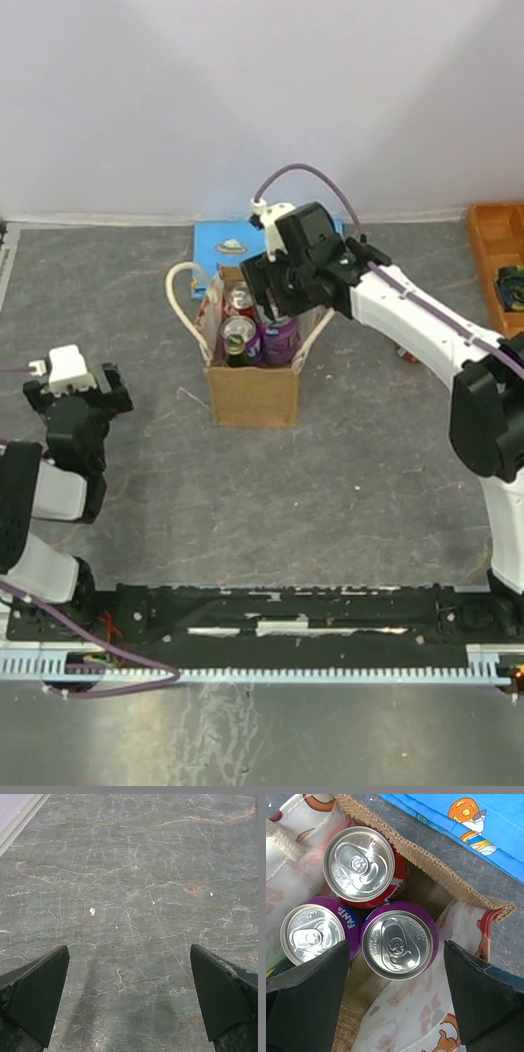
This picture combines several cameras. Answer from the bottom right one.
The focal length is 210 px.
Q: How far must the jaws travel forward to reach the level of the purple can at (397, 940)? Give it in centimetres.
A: 0.7 centimetres along the approach axis.
